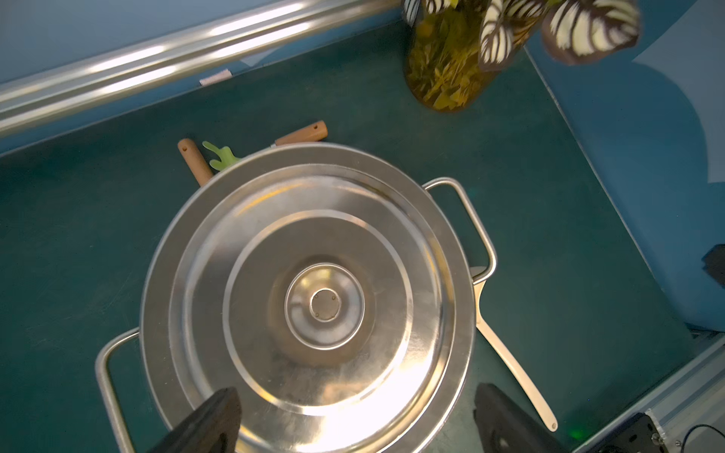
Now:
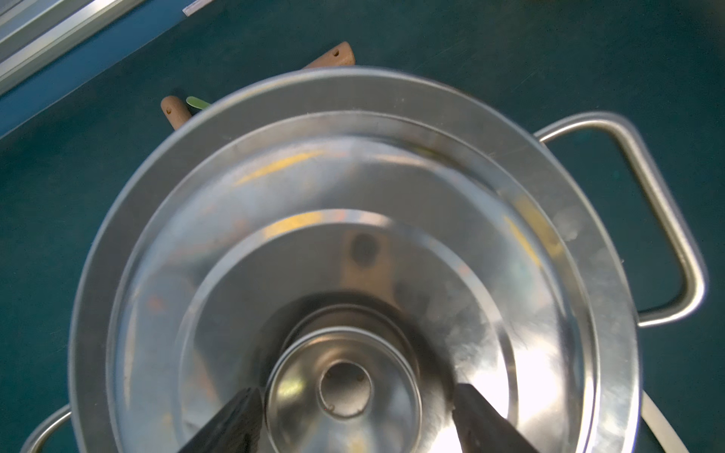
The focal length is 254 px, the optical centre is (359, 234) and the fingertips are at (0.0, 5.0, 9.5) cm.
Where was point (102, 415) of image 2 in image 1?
[163, 331]
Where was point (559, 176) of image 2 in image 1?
[434, 206]
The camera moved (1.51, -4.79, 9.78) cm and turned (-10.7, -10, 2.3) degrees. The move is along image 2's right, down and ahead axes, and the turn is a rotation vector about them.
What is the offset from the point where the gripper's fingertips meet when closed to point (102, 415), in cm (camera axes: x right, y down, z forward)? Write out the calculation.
Match in image 1: (163, 331)
Lens distortion: small
Without the rotation = (163, 331) rotated by (10.7, 10, -2.3) degrees = (236, 278)
Parallax in y = 278 − 415 = -137 px
Pixels from centre = 278 − 234 = 44 px
Depth = (focal length × move down − pixels from centre × move ahead) / parallax = (254 × (-4.79) − 44 × 9.78) / (-137) = (-1216.66 − 430.32) / (-137) = -1646.98 / (-137) = 12.0 cm
Right of the camera ≈ -12.2 cm
Down from the camera ≈ 8.0 cm
Offset = (right, down, depth) − fingertips = (-12.2, 8.0, 12.0) − (0.0, 5.0, 9.5) = (-12.2, 3.0, 2.5) cm
Would closing now pinch that exact spot? no
